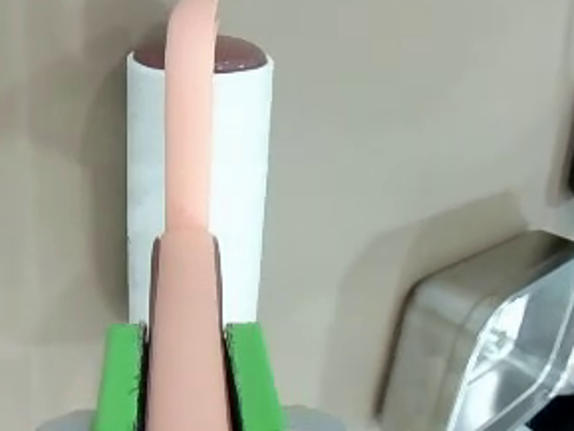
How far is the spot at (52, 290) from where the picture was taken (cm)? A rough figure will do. approx. 23 centimetres
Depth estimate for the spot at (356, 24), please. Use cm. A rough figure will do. approx. 29 centimetres
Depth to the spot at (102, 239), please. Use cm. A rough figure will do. approx. 24 centimetres
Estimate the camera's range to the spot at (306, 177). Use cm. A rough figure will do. approx. 31 centimetres
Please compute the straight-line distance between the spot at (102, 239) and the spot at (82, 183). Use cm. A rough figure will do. approx. 2 centimetres
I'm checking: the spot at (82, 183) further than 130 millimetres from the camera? yes
